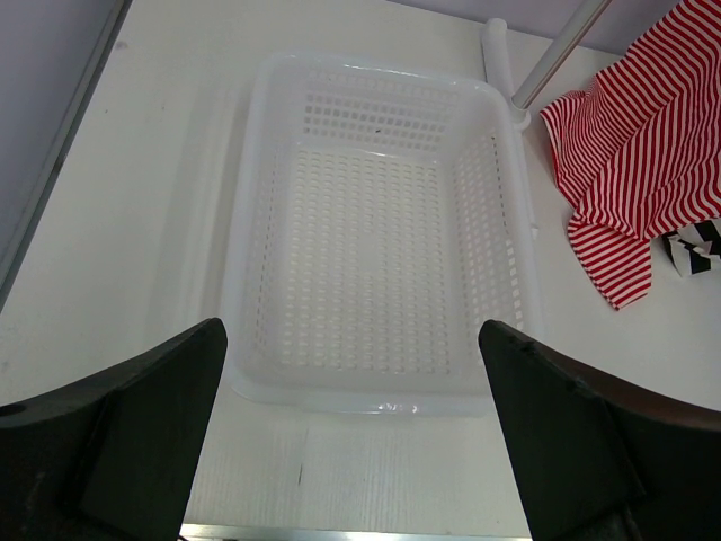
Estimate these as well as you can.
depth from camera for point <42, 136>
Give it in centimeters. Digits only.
46.6
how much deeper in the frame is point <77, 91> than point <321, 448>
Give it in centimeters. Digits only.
11.1
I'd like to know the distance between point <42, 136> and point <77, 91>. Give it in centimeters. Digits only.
7.7
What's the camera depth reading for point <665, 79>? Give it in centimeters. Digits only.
58.9
